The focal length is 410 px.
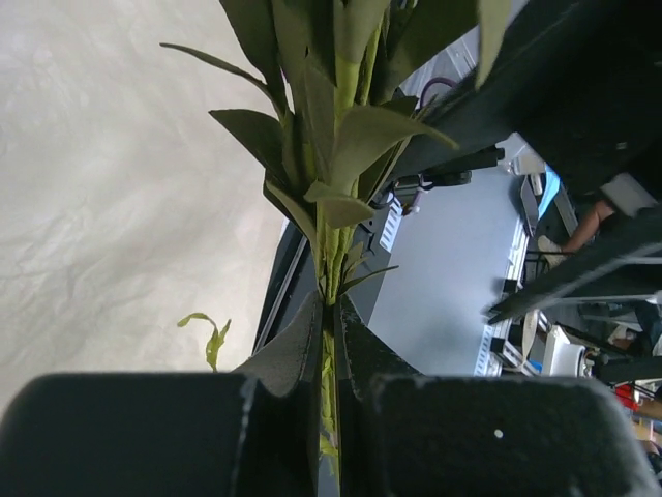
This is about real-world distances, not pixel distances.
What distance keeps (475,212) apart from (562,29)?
62.2 centimetres

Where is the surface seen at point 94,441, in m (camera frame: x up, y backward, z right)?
(-0.014, -0.031, -0.018)

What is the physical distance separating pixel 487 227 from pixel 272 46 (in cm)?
72.6

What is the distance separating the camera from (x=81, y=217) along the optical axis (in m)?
0.28

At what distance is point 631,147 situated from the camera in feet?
0.46

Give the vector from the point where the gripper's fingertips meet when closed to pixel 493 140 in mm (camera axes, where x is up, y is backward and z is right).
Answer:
(65, -18, 68)

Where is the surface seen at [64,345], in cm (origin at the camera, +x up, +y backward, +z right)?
(-6.1, -27.0, -18.1)

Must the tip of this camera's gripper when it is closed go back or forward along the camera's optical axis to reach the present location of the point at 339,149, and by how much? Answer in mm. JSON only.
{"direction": "back", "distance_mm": 49}

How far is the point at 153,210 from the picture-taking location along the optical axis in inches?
12.31

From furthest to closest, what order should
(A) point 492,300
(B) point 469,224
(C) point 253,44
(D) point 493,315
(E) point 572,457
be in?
1. (A) point 492,300
2. (B) point 469,224
3. (D) point 493,315
4. (C) point 253,44
5. (E) point 572,457

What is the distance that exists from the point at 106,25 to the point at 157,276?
0.18 meters

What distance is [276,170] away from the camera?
107 millimetres

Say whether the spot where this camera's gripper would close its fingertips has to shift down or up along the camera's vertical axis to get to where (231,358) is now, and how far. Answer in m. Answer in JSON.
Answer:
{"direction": "down", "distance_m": 0.075}

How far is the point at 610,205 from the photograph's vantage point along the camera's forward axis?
6.04 inches

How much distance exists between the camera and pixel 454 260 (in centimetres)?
66.7

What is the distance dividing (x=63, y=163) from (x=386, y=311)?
387mm

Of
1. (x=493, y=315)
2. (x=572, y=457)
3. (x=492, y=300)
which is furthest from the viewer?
(x=492, y=300)

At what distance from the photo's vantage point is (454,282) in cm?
66.9

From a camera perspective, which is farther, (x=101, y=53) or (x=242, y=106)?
(x=242, y=106)

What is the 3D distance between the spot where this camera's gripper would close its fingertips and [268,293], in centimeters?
25.9

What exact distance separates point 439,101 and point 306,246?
12.26 inches

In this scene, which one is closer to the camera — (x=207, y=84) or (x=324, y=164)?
(x=324, y=164)

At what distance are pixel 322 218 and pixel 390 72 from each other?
0.04m

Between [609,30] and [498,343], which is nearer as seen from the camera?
[609,30]

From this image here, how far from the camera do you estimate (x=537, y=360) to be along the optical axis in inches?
34.96

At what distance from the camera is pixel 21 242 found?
253mm

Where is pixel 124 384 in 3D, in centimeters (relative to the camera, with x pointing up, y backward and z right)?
(-1.1, -3.4, -1.7)
